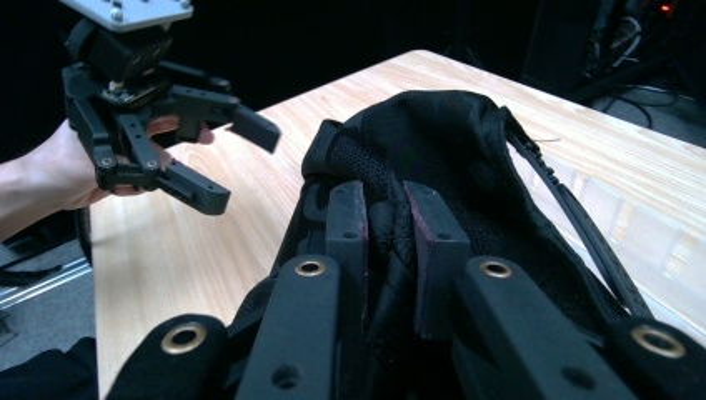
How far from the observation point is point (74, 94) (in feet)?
0.705

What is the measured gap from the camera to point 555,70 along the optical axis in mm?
1443

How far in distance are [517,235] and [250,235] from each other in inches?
12.40

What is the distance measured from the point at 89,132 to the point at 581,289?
0.819 ft

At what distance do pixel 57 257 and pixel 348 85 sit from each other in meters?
1.463

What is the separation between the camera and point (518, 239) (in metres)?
0.104

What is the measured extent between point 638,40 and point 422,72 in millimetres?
1627

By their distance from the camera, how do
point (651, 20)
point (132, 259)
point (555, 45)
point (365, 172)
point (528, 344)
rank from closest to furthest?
1. point (528, 344)
2. point (365, 172)
3. point (132, 259)
4. point (555, 45)
5. point (651, 20)

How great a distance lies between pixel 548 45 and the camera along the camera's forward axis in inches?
55.69

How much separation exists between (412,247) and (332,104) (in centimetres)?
51.1

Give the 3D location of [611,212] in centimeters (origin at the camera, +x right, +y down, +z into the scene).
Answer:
(24.7, 1.2, 34.1)

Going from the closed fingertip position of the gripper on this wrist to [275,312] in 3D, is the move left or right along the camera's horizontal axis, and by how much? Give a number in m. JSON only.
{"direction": "left", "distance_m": 0.022}

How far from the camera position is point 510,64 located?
5.025 feet

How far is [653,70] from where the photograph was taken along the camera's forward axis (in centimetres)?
169.8

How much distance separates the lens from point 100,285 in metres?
0.360

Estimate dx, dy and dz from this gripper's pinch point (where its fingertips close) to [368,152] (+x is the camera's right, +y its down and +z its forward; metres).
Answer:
(-0.004, -0.022, 0.005)

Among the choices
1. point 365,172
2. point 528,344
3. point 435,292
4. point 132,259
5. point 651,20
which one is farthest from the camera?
point 651,20

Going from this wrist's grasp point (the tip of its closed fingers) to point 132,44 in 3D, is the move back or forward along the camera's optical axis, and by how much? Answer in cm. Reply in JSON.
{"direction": "forward", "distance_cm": 10.1}

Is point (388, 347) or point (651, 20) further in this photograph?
point (651, 20)

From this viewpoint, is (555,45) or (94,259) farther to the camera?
(555,45)

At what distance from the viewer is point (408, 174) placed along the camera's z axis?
113 mm

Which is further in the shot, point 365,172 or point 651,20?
point 651,20

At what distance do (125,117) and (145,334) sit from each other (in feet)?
0.625

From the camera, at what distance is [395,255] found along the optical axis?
90 millimetres

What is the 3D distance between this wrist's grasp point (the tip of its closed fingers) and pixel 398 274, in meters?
0.028

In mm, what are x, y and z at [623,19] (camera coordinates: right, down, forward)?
(1181, -785, 1564)

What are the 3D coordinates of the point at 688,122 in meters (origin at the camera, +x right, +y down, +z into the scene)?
(1.397, -0.320, 1.496)
